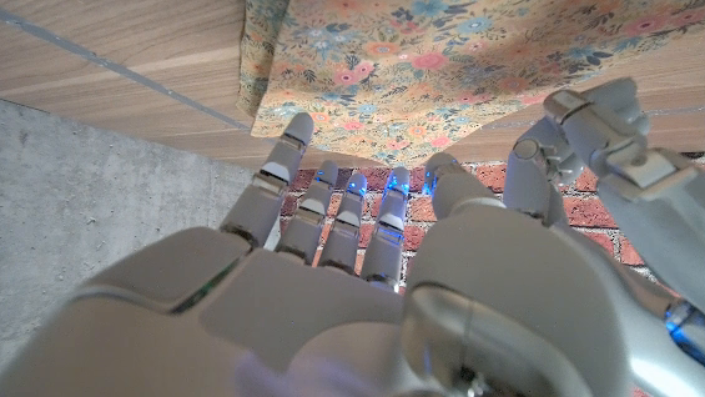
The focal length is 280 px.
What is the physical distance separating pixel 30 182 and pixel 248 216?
47.6cm

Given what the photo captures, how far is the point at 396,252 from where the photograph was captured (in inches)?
5.26

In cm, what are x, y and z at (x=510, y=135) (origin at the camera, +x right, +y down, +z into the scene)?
(25.7, -9.4, 44.4)

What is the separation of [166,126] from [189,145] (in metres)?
0.116

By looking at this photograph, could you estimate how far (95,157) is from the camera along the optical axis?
44.6 cm

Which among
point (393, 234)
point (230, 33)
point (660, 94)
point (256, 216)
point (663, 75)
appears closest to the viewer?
point (256, 216)

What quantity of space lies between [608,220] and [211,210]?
0.877 m

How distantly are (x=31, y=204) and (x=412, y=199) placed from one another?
0.659 m

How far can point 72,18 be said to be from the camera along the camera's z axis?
0.201 metres

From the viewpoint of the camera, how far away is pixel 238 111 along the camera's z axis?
0.370 m

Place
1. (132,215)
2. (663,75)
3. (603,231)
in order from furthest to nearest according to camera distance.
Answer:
1. (603,231)
2. (132,215)
3. (663,75)

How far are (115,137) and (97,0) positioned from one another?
1.213 feet

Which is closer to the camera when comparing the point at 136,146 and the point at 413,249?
the point at 136,146

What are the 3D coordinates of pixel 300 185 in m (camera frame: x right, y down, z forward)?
(-0.147, -0.033, 0.786)

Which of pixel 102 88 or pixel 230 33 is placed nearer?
pixel 230 33

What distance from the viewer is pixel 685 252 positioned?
103mm

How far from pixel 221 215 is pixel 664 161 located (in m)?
0.744

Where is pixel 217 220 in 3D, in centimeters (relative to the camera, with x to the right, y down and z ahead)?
(-32.7, 5.0, 68.2)

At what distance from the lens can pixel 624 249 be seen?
55.6 cm

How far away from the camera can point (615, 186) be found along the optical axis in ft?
0.374

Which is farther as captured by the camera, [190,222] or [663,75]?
[190,222]

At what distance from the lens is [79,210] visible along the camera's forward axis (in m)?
0.426

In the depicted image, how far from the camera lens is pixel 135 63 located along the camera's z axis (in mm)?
256
